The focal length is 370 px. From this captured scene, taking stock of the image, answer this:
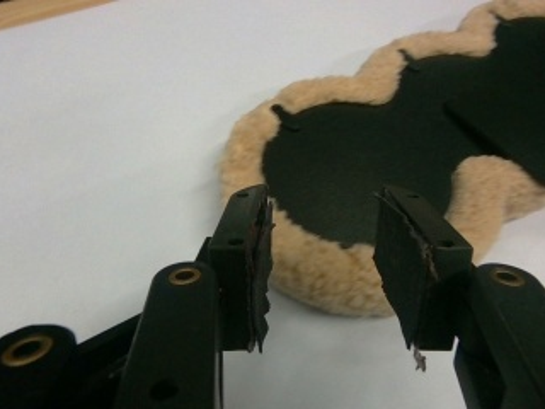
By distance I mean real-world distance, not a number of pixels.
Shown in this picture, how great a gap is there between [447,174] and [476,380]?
120mm

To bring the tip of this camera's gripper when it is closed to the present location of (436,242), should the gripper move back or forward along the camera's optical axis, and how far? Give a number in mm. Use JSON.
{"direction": "back", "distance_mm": 38}

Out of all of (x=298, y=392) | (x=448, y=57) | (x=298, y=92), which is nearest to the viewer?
(x=298, y=392)

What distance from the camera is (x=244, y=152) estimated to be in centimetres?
17.2

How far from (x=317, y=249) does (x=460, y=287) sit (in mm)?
75

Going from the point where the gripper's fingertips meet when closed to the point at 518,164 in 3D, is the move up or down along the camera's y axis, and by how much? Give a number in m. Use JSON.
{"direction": "up", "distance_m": 0.025}

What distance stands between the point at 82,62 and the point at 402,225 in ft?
0.862

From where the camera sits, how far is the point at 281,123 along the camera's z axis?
184mm

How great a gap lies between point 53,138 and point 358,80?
178 mm

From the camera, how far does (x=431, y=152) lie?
17.4cm

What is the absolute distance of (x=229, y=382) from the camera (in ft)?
0.463

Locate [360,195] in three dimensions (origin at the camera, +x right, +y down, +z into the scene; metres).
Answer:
(0.039, -0.004, 0.160)

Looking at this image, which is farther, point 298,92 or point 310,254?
point 298,92

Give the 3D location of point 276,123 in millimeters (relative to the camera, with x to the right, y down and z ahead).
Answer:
(2, -40, 183)

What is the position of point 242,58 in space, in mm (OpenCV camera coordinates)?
(-21, -104, 264)

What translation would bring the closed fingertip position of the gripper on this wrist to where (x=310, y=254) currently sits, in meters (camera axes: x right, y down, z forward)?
(0.000, 0.013, 0.032)

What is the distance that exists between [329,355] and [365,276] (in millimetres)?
36

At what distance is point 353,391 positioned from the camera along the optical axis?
138mm

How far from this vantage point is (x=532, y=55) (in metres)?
0.217

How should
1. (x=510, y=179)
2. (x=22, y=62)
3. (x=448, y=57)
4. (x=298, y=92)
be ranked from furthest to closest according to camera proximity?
(x=22, y=62), (x=448, y=57), (x=298, y=92), (x=510, y=179)

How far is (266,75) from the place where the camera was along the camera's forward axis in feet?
0.828

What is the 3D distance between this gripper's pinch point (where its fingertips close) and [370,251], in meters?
0.040

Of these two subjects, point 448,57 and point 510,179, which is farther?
point 448,57

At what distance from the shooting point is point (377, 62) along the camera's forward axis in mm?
206

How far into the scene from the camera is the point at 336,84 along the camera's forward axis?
7.67 inches

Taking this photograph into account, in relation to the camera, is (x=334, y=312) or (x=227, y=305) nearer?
(x=227, y=305)

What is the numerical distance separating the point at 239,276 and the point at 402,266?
0.129ft
